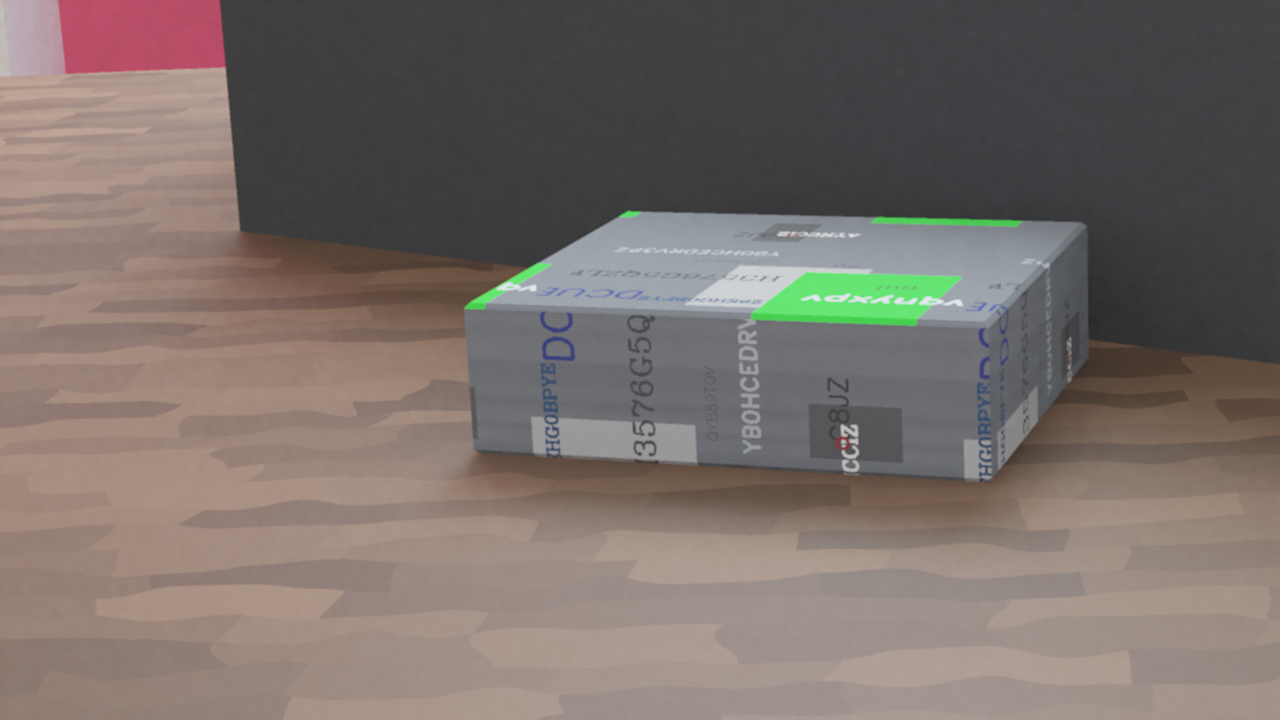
> The spot at column 1158, row 89 to the box at pixel column 784, row 343, how far?
Best guess: 9.7cm.
> Estimate the distance from the camera to the spot at column 274, row 179.
It's roughly 61.5cm from the lens.
> So how far is the spot at column 124, row 274 from the spot at column 396, row 669?
Best guess: 25.9cm.
> From where the camera sits, does the spot at column 1158, row 89 lie nearer than the spot at column 124, row 274?
Yes.
